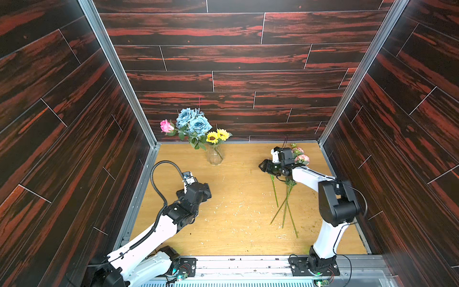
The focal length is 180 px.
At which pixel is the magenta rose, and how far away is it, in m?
(166, 126), 0.744 m
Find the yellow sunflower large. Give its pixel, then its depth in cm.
(212, 137), 96.4 cm
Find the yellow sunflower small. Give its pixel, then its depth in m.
(223, 134), 0.962 m
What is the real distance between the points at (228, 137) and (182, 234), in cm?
53.5
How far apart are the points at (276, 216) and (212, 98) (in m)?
0.72
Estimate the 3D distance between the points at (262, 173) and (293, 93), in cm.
48.4
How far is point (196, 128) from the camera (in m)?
0.79
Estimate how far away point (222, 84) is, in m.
0.92
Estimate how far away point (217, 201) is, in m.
0.95
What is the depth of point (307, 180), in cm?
63.5
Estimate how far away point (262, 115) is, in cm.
106.9
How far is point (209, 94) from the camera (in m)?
0.96
